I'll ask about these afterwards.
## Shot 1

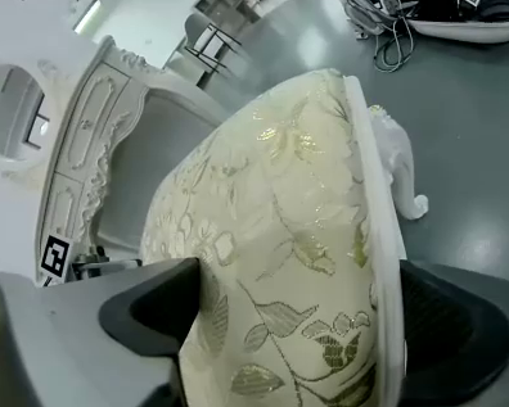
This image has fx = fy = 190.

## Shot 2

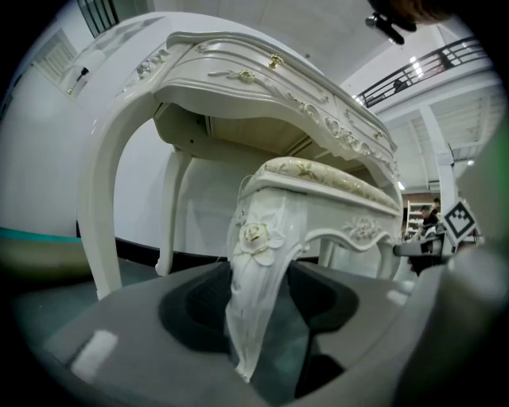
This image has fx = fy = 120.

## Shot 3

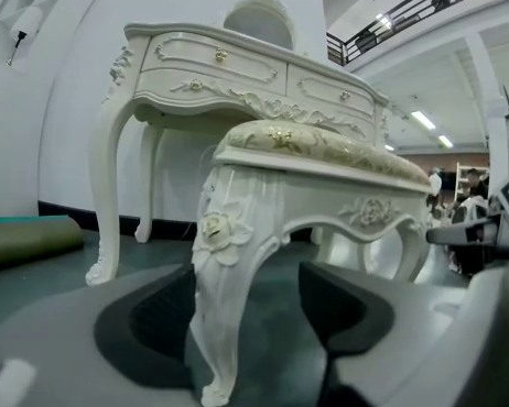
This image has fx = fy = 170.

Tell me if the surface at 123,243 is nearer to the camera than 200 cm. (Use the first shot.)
Yes
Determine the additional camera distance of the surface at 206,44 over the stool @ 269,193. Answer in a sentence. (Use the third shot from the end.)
The gap is 200.1 cm.
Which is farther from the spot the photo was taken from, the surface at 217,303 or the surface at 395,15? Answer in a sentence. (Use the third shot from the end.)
The surface at 395,15 is more distant.
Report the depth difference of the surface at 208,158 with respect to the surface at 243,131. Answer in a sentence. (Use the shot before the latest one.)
The gap is 6.6 cm.
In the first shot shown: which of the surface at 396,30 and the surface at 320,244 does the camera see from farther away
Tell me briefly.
The surface at 396,30, I'd say.
